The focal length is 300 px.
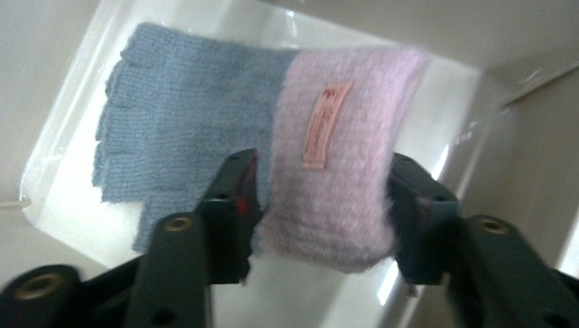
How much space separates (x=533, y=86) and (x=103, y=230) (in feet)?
0.757

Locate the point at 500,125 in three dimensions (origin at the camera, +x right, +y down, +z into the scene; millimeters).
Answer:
(100, -19, 140)

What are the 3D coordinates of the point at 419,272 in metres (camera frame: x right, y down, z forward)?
(0.032, 0.027, 0.073)

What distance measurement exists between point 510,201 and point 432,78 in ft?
0.220

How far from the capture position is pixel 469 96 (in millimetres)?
145

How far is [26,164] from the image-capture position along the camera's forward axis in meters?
0.179

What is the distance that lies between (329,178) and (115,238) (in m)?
0.143

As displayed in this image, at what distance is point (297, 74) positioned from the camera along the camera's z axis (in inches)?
4.00

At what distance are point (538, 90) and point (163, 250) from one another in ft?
0.516

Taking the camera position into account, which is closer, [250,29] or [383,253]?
[383,253]

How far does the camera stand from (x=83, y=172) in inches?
6.91

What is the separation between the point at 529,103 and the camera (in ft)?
0.432

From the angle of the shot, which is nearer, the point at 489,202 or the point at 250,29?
the point at 489,202

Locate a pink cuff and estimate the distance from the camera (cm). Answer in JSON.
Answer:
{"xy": [328, 198], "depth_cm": 8.6}

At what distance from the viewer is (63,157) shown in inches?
7.04

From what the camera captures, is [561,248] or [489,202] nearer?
[561,248]

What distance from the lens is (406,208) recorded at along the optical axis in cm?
7.7

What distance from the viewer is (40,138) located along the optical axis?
181mm
